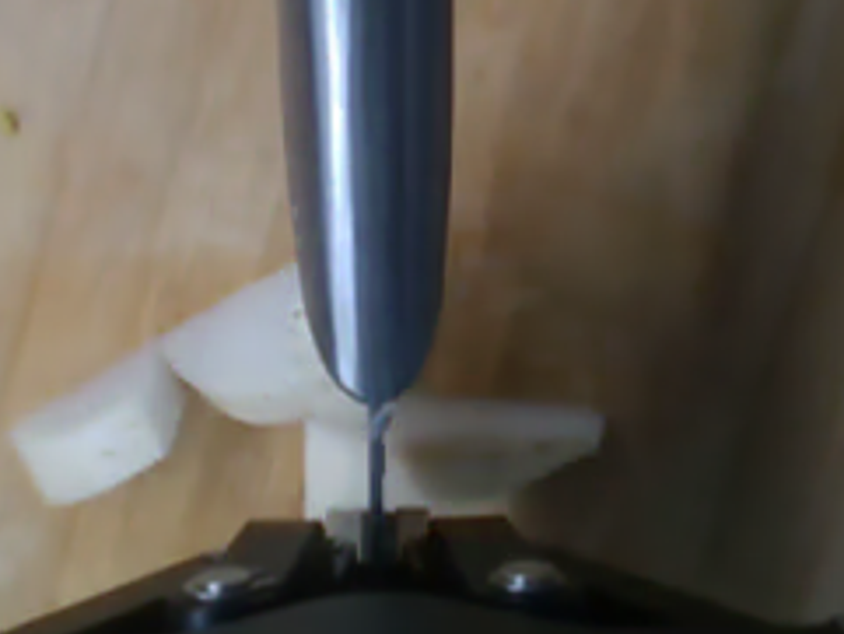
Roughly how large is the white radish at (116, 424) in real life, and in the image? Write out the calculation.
Actual span ≈ 3.1 cm
Edge pixels: (33, 473), (179, 389)
Span in the image = √((179 - 33)² + (473 - 389)²) = 168 px
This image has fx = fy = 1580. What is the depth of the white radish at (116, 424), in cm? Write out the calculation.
Distance = focal length × actual span / span in the image = 1580 × 3.1 / 168 = 29.2 cm
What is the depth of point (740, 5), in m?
0.29
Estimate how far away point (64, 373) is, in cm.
30.3
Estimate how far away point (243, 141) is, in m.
0.30
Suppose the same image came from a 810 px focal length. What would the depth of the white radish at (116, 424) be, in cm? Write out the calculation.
Distance = focal length × actual span / span in the image = 810 × 3.1 / 168 = 14.9 cm
